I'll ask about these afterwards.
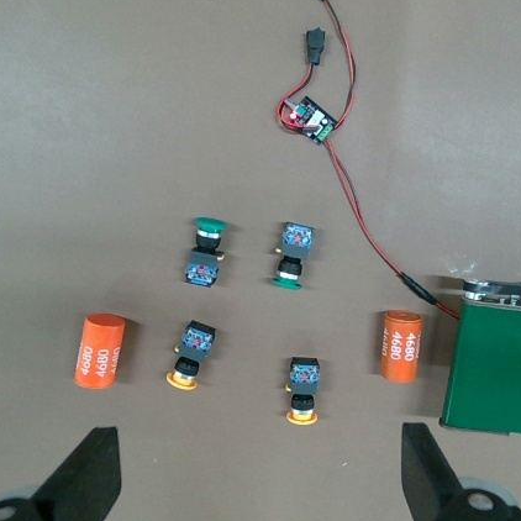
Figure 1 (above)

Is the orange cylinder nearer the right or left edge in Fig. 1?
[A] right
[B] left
B

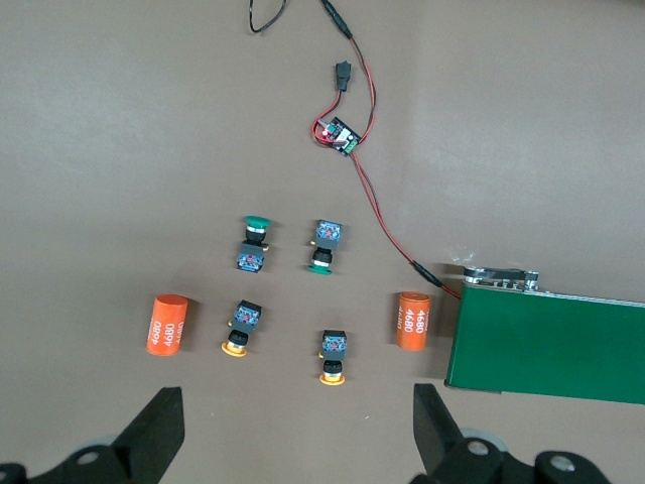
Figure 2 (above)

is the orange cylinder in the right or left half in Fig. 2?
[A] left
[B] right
A

